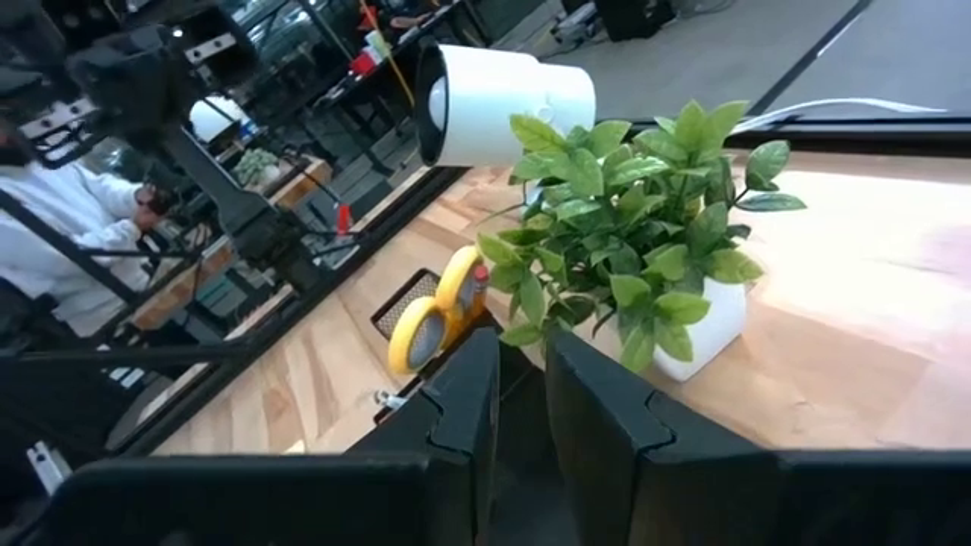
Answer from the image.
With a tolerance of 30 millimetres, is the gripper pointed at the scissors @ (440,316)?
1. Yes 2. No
2
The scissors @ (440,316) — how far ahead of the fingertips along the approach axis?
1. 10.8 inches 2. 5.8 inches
2
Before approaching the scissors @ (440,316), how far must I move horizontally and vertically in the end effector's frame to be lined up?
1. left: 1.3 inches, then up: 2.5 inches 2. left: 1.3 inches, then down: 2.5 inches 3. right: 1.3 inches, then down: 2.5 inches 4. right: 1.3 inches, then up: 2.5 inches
2
